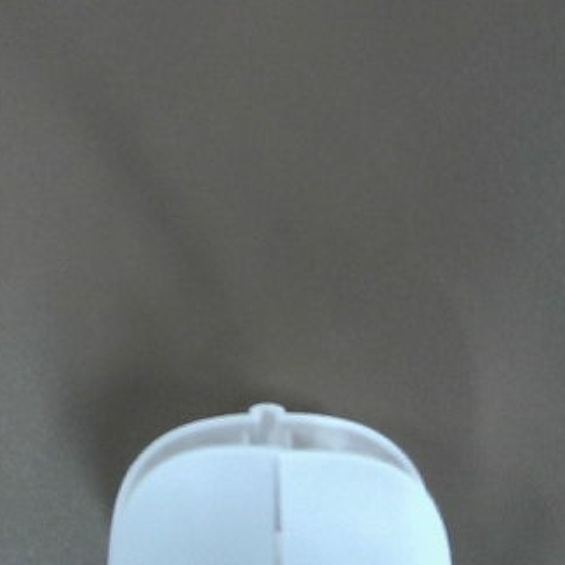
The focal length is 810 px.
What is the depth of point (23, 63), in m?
0.136
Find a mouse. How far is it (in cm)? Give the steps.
Location: (282, 545)
Endpoints: (110, 539), (447, 539)
Size in the image = 447 - 110 = 337 px
Real size ~ 5.3 cm
Distance = focal length * real size / size in the image = 810 * 5.3 / 337 = 12.7 cm
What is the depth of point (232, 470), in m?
0.122
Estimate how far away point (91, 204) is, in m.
0.140
